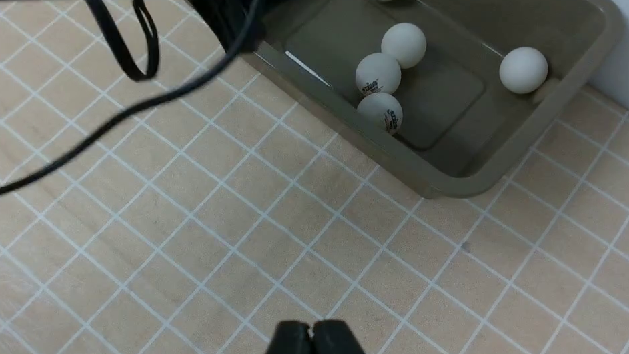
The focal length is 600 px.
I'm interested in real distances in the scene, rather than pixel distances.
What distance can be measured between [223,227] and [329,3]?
0.837 ft

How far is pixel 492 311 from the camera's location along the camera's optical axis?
0.479 meters

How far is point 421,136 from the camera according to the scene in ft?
1.793

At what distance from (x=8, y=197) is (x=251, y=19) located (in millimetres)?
302

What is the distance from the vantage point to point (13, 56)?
57.0 cm

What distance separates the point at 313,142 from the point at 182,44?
164mm

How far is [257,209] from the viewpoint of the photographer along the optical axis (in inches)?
20.08

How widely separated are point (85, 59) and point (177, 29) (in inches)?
3.59

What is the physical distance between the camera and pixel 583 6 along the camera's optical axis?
505 mm

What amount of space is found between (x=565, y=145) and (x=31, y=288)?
468 mm

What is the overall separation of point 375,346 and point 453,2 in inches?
13.14

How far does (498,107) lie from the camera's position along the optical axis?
561 millimetres

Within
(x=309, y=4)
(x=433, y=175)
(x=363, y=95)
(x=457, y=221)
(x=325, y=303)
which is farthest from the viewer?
(x=309, y=4)

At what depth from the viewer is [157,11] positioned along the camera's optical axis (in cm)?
59.9

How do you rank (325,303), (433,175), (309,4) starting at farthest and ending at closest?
1. (309,4)
2. (325,303)
3. (433,175)

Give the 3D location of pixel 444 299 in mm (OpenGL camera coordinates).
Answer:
(103, -97, -482)

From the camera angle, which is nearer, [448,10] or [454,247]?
[454,247]

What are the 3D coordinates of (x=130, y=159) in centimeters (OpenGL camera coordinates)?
(-16.1, 1.6, -52.7)

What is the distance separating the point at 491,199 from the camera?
52.1 cm

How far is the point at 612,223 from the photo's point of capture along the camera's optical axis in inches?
20.30

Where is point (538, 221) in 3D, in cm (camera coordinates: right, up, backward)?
(18.7, -3.7, -51.4)

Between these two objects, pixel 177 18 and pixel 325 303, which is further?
pixel 177 18
